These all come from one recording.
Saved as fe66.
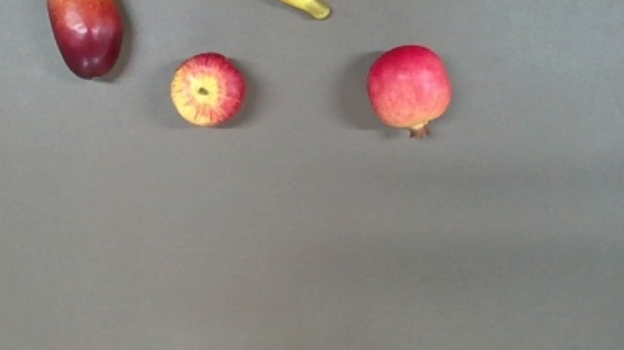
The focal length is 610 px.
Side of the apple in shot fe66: left.
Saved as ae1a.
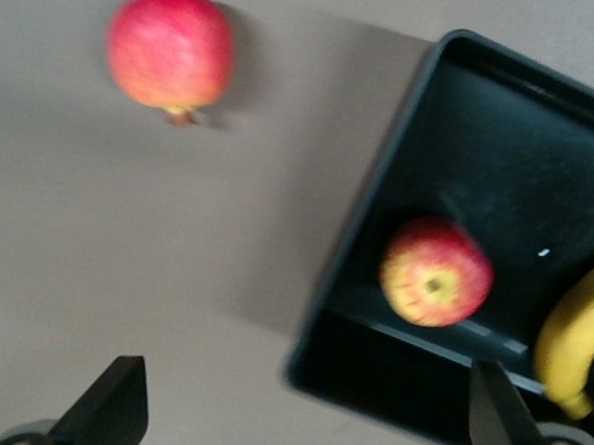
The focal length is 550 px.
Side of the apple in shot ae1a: right.
